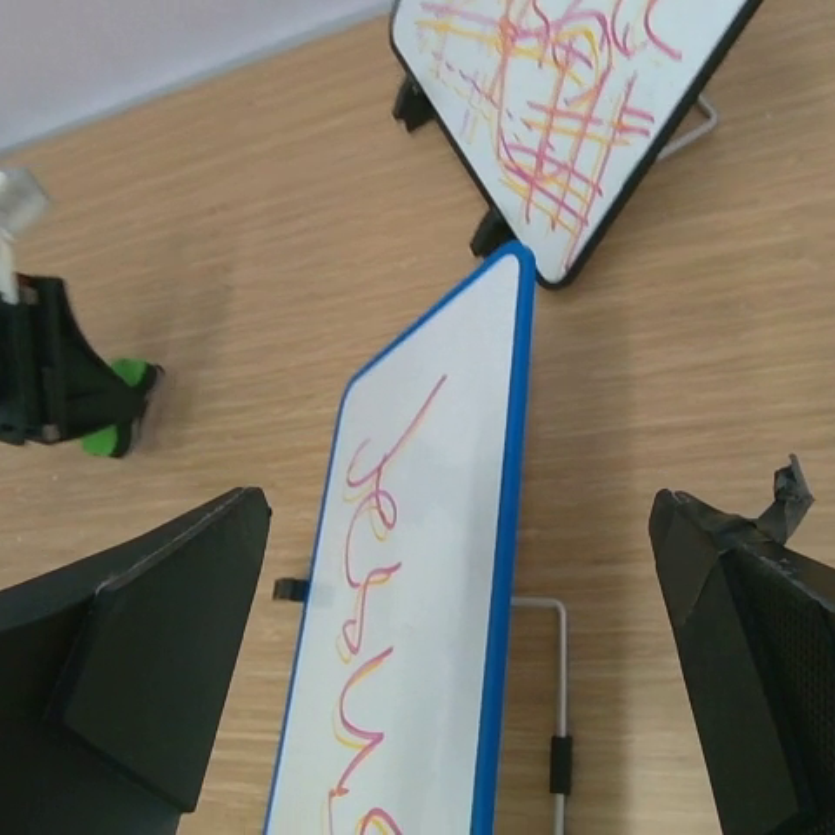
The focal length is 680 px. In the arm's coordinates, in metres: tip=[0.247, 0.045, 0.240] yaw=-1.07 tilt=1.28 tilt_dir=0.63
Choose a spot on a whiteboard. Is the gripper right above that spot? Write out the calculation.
Whiteboard: at (390, 738)
Spot straight below the gripper: (632, 608)
Offset right in the image ≈ -0.080 m
Offset up in the image ≈ -0.057 m
Image right, in the arm's axes = (cos(yaw), sin(yaw)) = (cos(-1.07), sin(-1.07)) = (0.480, -0.877)
Image up, in the arm's axes = (-sin(yaw), cos(yaw)) = (0.877, 0.480)
Move = offset right × image right + offset up × image up = -0.080 × (0.480, -0.877) + (-0.057) × (0.877, 0.480) = (-0.088, 0.043) m
Goal = tip + move = (0.247, 0.045) + (-0.088, 0.043) = (0.159, 0.088) m
Length of the move = √((-0.088)² + 0.043²) = 0.098 m
Lined up (within 0.02 m)? 0.098 ≥ 0.02, so no
